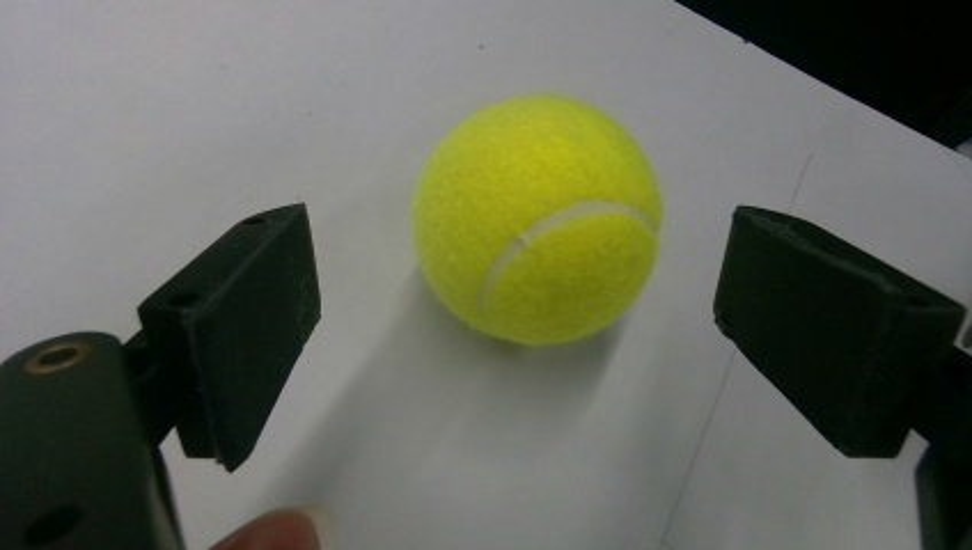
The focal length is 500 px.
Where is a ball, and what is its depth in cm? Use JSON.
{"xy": [539, 216], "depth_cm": 10.7}
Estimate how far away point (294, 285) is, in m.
0.09
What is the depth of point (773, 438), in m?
0.16
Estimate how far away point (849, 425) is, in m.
0.07
